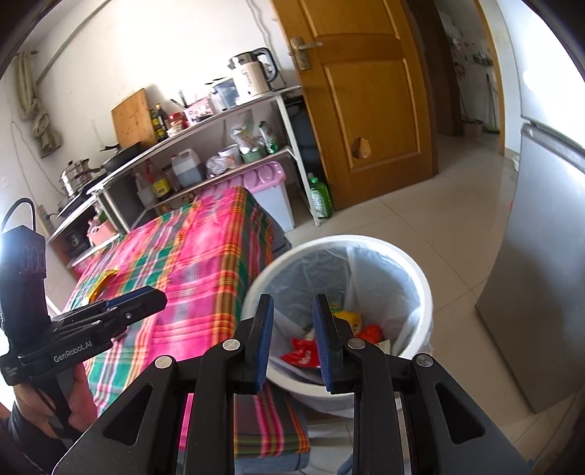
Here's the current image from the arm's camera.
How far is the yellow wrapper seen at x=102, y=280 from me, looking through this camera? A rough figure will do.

36 centimeters

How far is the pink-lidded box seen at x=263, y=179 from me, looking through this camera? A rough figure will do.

110 centimeters

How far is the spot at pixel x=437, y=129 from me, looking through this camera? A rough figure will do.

189 centimeters

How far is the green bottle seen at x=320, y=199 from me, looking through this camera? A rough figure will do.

116 centimeters

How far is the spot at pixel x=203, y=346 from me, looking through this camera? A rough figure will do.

21 centimeters

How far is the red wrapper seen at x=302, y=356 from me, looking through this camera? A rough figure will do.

30 centimeters

